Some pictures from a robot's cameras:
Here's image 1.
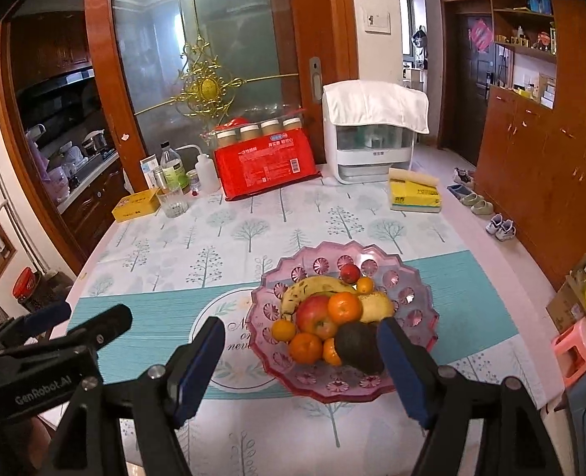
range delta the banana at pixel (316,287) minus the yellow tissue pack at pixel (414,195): -0.176 metres
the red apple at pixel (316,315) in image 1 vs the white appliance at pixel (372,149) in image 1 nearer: the red apple
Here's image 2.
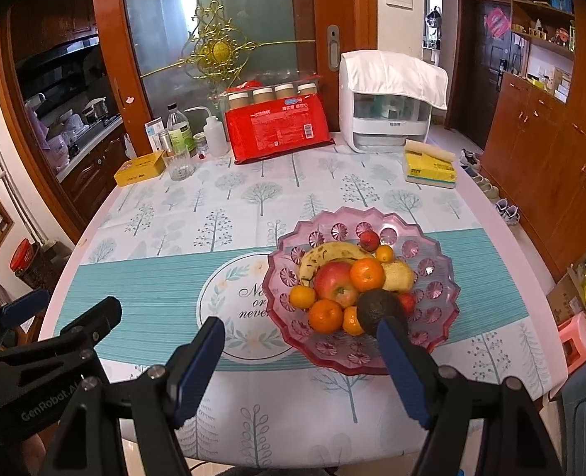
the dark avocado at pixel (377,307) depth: 0.275 metres
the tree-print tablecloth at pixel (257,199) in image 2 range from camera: 0.575 metres
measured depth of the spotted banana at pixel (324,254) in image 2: 0.379 metres
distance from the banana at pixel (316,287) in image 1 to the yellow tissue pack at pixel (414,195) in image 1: 0.368 metres
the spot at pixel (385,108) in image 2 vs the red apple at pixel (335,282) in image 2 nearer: the red apple at pixel (335,282) in image 2
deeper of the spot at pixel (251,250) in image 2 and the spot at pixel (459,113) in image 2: the spot at pixel (459,113) in image 2
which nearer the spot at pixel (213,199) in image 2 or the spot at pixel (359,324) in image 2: the spot at pixel (359,324) in image 2
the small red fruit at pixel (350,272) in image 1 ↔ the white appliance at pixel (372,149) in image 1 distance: 0.407 metres
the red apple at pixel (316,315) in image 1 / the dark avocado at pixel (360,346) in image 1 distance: 0.089 metres
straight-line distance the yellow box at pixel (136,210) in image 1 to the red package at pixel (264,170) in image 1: 0.467 metres
